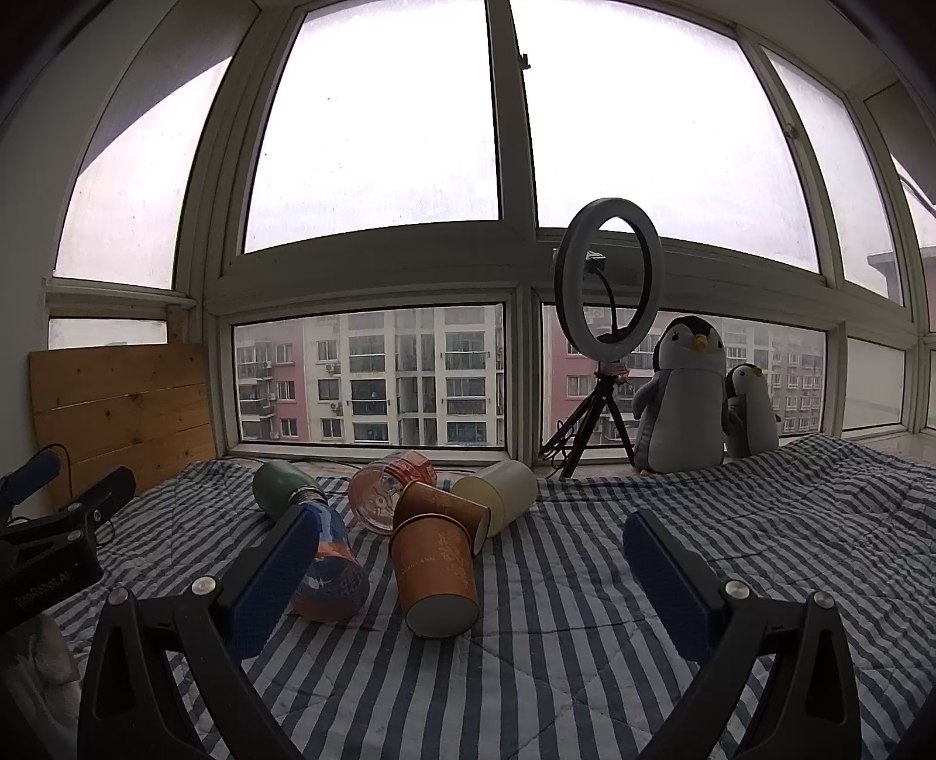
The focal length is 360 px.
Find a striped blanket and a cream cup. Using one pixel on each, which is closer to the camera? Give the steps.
Striped blanket: pixel (585, 643), depth ≈ 21.4 cm
Cream cup: pixel (502, 491), depth ≈ 39.0 cm
Comparison: 21.4 < 39.0
Answer: striped blanket
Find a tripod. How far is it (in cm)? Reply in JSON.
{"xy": [609, 280], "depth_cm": 58.8}
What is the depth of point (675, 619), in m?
0.068
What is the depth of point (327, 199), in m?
0.647
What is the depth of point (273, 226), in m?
0.661
